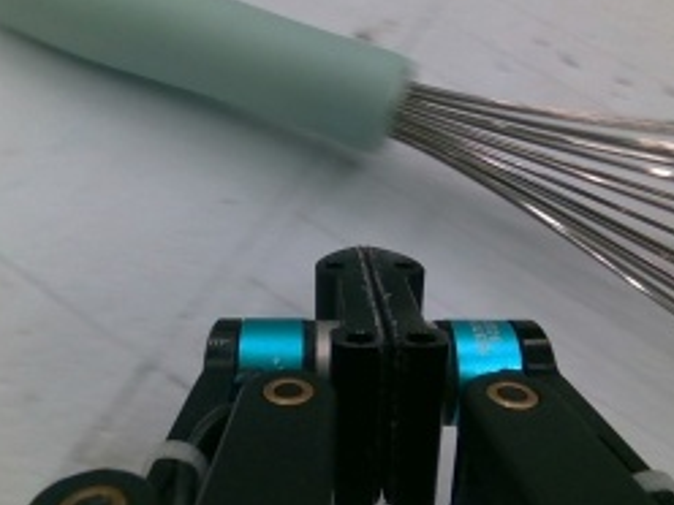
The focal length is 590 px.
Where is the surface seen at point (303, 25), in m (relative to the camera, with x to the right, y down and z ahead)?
(-0.008, -0.052, 0.138)

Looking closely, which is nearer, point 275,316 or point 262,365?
point 262,365

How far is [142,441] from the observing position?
4.34 inches

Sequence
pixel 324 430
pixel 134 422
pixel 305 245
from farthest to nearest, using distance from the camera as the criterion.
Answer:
pixel 305 245
pixel 134 422
pixel 324 430

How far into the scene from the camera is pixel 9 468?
0.343 ft

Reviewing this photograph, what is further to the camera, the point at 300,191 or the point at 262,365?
the point at 300,191

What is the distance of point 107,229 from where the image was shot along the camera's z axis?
0.129 metres

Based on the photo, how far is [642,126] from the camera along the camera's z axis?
0.166 m

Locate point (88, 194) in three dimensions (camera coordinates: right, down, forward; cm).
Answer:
(-5.7, -1.3, 13.2)

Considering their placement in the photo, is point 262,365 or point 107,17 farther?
point 107,17

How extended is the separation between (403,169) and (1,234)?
0.094 meters

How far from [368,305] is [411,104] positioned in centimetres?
8.4

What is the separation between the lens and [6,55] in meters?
0.147

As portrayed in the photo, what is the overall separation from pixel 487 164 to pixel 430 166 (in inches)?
0.58

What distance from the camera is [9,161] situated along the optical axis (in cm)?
13.3

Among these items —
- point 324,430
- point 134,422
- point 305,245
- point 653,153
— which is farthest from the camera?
point 653,153

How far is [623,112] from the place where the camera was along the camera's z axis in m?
0.167

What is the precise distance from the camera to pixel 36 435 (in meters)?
0.108

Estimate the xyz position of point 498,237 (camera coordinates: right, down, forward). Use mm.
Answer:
(38, -3, 143)

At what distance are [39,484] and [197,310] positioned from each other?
0.044 m

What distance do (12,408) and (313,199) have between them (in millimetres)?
78

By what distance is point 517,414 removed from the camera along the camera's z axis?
0.214ft
